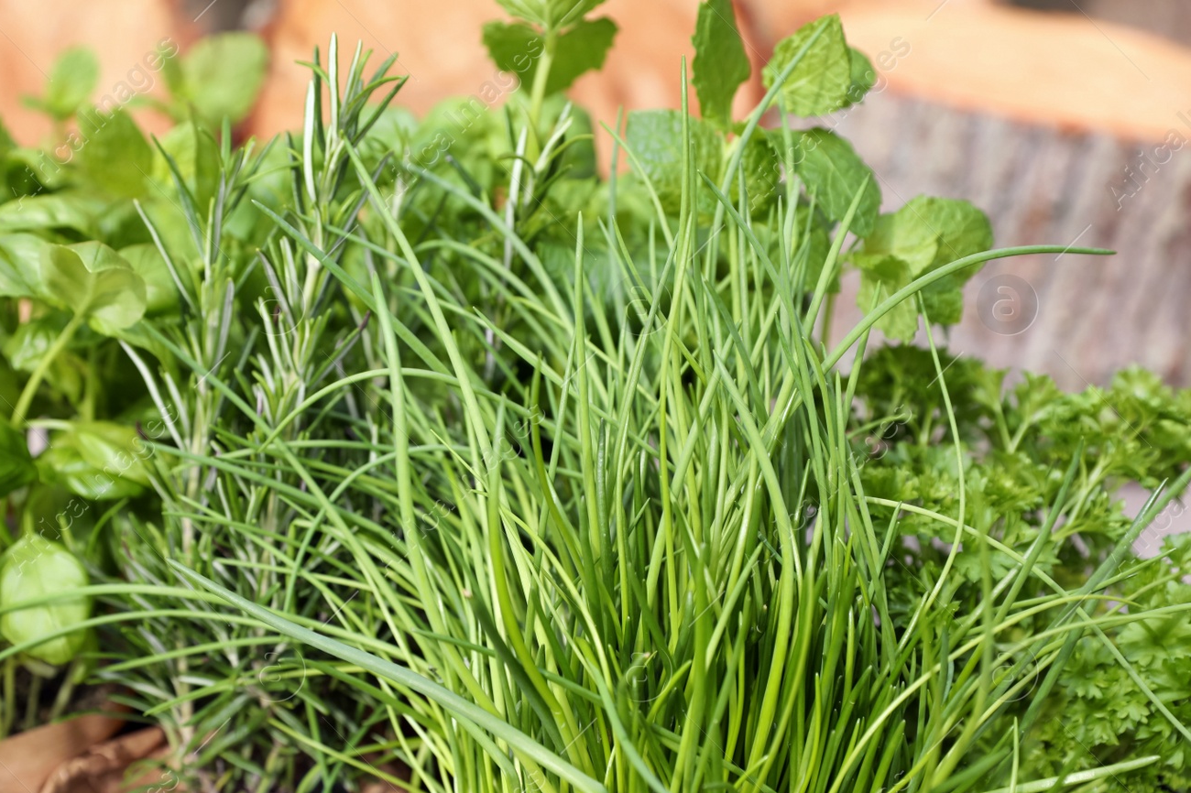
A grasp on the mint leaf at <920, 256> requires a jaw opening of about 1.4 inches.
The camera depth at the mint leaf at <920, 256> is 18.9 inches.
At full length, the mint leaf at <920, 256> measures close to 2.0 inches.
